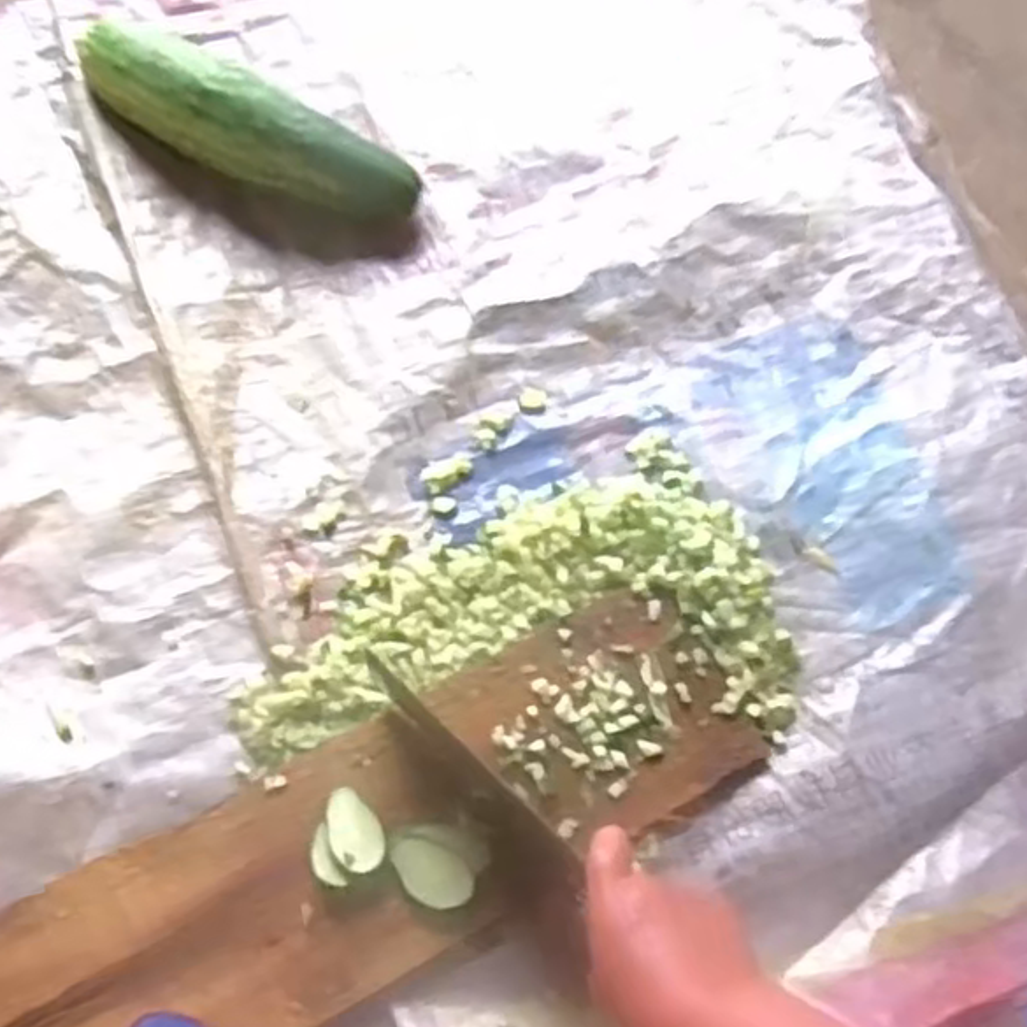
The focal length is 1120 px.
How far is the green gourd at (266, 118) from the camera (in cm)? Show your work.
Edges: (76, 39), (411, 218)
Physical size ~ 26.3 cm
Size in pixels = sqrt((411 - 76)**2 + (218 - 39)**2) = 380 px
Distance = focal length * physical size / size in pixels = 1120 * 26.3 / 380 = 77.5 cm
